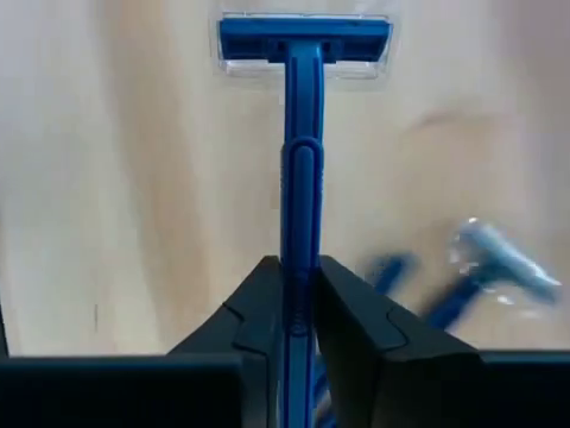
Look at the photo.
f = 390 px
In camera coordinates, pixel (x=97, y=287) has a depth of 161 mm.
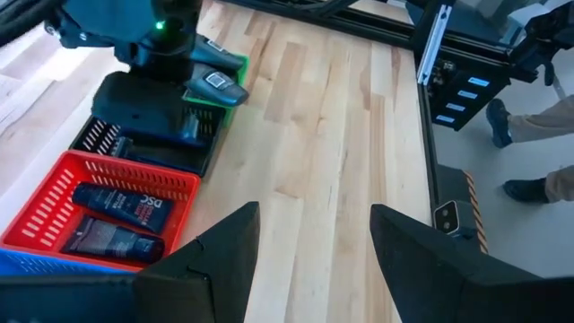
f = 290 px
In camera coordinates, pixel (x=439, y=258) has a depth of 66 mm.
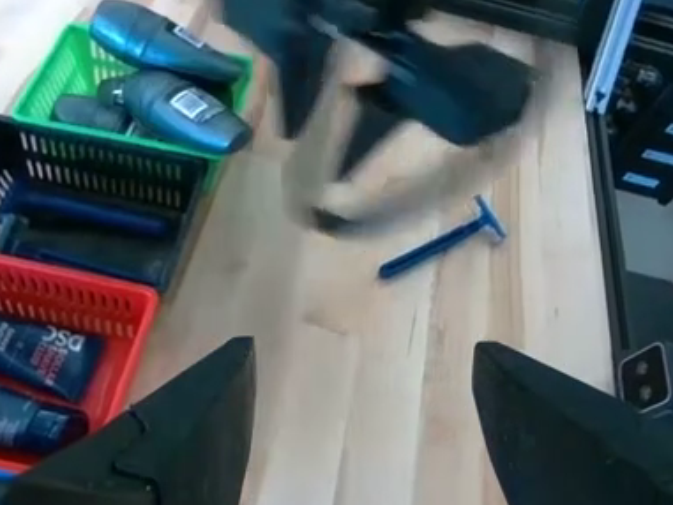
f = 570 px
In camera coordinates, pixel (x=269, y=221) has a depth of 487 mm.
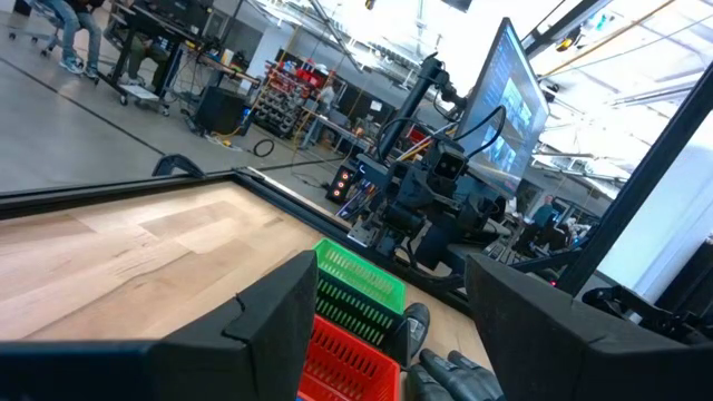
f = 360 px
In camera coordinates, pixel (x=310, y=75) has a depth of 4626 mm.
